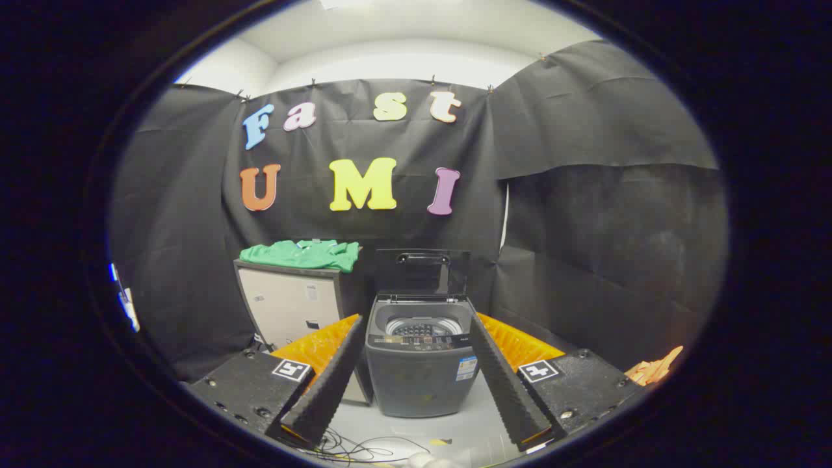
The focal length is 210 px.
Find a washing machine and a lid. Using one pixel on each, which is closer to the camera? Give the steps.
Washing machine: pixel (420, 353), depth ≈ 50.3 cm
Lid: pixel (417, 272), depth ≈ 78.9 cm
Comparison: 50.3 < 78.9
Closer: washing machine
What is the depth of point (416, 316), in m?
0.755
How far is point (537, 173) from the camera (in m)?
0.815
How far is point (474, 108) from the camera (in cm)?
103.6
